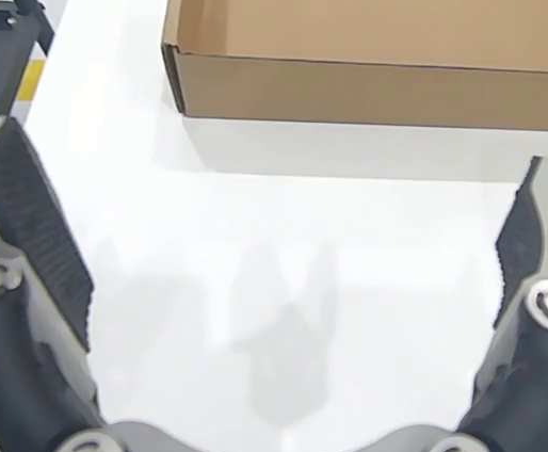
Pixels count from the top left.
What's the straight distance from pixel (160, 345) over to the white table @ (237, 212) (inches)? -> roughly 3 inches
Pixel (306, 148) is how far from the camera (inches)? -> roughly 12 inches
In terms of distance from the camera, does pixel (5, 410) exceed pixel (480, 292)? Write 1 for yes and 0 for no. -> 0
